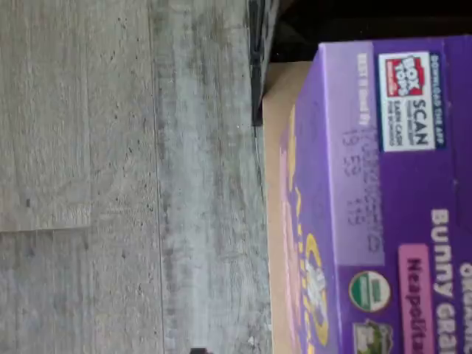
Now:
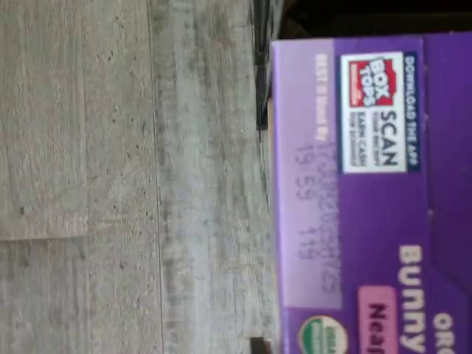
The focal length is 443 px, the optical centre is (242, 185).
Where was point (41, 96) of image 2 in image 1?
[46, 94]
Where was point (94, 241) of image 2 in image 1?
[97, 232]
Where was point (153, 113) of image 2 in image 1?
[153, 110]
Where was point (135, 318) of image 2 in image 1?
[136, 305]
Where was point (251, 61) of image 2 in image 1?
[247, 61]
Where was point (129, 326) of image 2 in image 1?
[131, 312]
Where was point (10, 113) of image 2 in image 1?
[16, 109]
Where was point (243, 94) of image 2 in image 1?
[239, 92]
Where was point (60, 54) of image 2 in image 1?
[65, 53]
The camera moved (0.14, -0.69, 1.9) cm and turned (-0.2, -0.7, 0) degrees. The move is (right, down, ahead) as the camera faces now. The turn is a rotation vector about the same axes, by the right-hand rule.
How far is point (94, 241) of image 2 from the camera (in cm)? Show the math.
Match in image 1: (97, 232)
Lens distortion: small
Without the rotation = (97, 232) rotated by (0.2, 0.7, 0) degrees = (103, 230)
Parallax in y = 230 − 241 = -11 px
Pixels from centre = 230 − 185 = 45 px
Depth = (focal length × move down − pixels from centre × move ahead) ÷ parallax = (443 × (-0.69) − 45 × 1.9) ÷ (-11) = (-305.67 − 85.5) ÷ (-11) = -391.17 ÷ (-11) = 35.6 cm
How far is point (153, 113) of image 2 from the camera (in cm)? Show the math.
Match in image 1: (153, 110)
Lens distortion: small
Without the rotation = (153, 110) rotated by (0.2, 0.7, 0) degrees = (159, 109)
Parallax in x = 159 − 153 = 6 px, too small to triangulate
Depth by eye ≈ 36.9 cm
